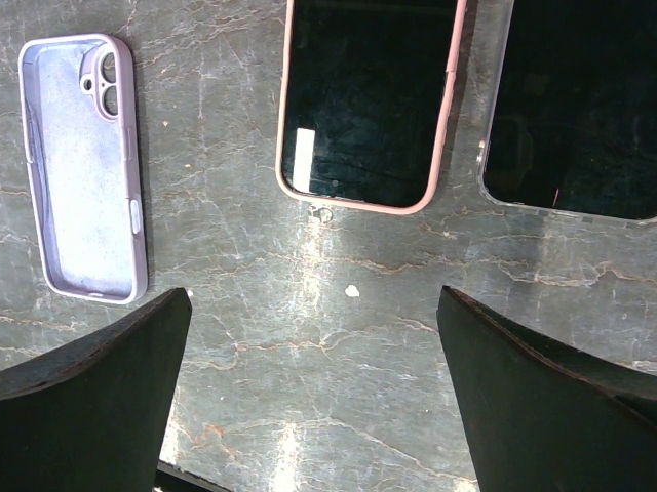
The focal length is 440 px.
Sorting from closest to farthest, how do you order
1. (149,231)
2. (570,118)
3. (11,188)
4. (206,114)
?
(570,118) → (206,114) → (149,231) → (11,188)

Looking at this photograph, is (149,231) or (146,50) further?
(149,231)

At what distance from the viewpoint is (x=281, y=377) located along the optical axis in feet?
0.817

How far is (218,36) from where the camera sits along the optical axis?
0.728 ft

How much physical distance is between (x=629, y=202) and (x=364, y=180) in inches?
4.15

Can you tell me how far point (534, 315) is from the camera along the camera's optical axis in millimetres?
200

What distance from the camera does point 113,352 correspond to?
0.093 meters

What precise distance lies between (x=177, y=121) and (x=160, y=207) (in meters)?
0.050

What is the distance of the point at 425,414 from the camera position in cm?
22.6

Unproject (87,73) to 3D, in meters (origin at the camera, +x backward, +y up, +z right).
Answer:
(-0.248, 0.099, -0.137)

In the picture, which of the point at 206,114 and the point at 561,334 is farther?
the point at 206,114

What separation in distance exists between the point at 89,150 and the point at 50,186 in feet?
0.143

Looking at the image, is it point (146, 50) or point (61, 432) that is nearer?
point (61, 432)

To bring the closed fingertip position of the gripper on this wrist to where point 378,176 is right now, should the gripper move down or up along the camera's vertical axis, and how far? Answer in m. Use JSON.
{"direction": "up", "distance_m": 0.049}

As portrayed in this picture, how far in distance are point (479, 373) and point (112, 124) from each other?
0.769 feet

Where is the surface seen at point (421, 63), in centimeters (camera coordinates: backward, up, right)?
(-18.5, 7.6, 3.9)

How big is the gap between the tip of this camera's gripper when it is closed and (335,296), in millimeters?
81

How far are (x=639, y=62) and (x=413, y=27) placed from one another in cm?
8.5

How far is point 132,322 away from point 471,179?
0.496 feet

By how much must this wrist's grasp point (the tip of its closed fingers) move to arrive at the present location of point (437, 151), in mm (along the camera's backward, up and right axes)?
(-41, 59, 52)

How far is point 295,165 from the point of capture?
0.686 feet

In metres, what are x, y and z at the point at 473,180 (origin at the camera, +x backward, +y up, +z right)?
(-0.197, 0.029, 0.064)

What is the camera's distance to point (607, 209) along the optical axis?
0.176 m

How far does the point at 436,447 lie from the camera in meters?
0.227

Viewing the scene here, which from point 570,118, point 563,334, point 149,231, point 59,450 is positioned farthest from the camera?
point 149,231

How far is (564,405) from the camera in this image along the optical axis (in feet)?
0.245

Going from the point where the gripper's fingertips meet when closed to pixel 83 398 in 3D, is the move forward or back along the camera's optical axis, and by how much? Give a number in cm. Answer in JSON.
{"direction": "back", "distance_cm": 6.8}
